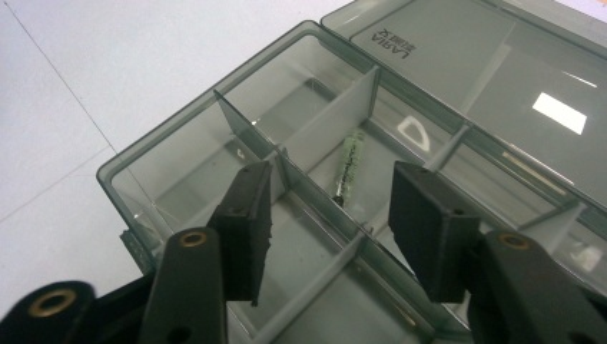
Operator: Between point (251, 181) and point (70, 215), which is nearer the lens?
Robot: point (251, 181)
Operator: closer one? point (152, 63) / point (182, 116)
Robot: point (182, 116)
Operator: Check whether point (92, 132) lies at a greater depth than point (438, 320).
Robot: yes
